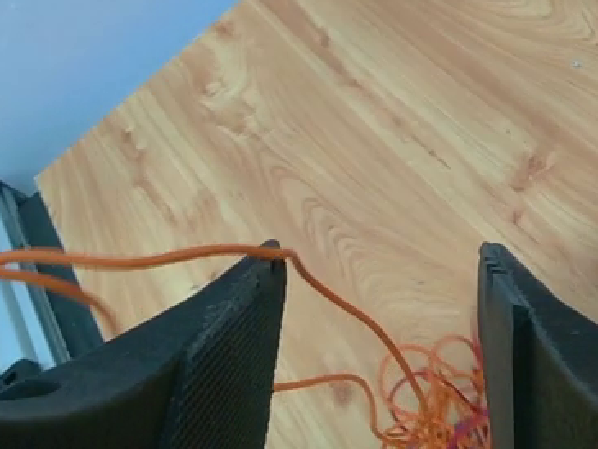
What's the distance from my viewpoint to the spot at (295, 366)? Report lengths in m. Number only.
0.434
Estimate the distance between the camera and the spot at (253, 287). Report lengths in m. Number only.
0.120
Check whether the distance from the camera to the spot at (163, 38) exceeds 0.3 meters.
Yep.
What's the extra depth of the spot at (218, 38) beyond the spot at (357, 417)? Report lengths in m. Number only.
0.208
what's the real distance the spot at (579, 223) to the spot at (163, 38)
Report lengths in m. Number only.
0.430
